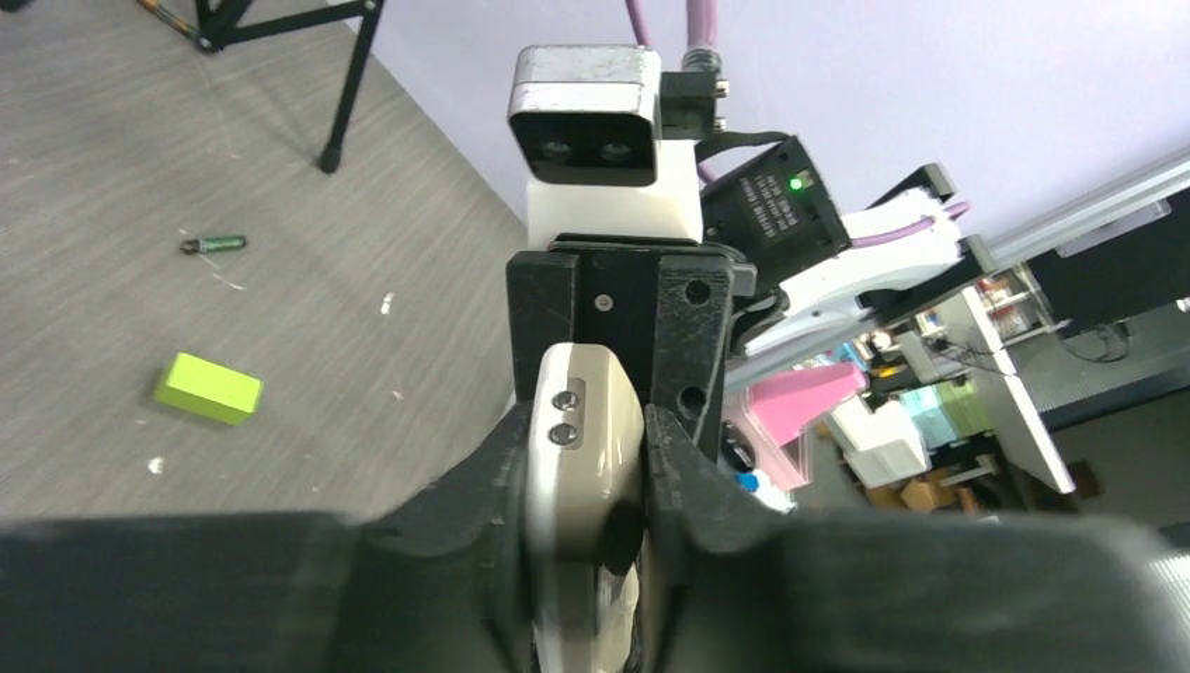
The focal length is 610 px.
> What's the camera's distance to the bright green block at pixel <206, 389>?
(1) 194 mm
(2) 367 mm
2
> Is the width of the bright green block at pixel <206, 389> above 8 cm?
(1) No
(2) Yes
1
